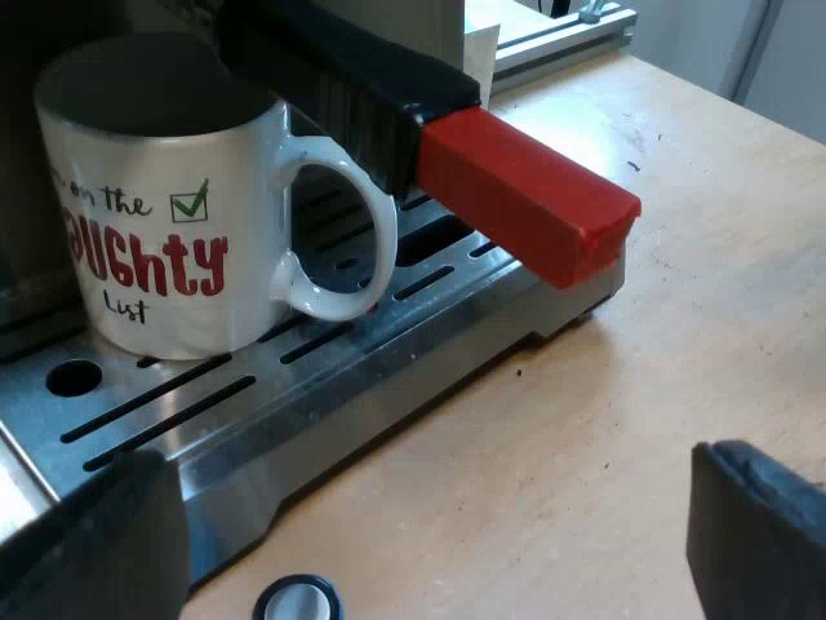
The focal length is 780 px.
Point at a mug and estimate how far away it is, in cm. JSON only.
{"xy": [176, 158], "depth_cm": 23.7}
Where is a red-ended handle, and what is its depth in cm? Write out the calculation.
Pixel: (551, 212)
Endpoints: (421, 142), (618, 254)
Size in pixels = sqrt((618 - 421)**2 + (254 - 142)**2) = 227 px
Physical size ~ 4.8 cm
Distance = focal length * physical size / size in pixels = 780 * 4.8 / 227 = 16.5 cm
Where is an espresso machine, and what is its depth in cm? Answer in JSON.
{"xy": [256, 420], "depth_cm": 28.2}
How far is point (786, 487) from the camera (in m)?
0.098
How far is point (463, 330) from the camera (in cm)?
34.0
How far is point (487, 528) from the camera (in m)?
0.322
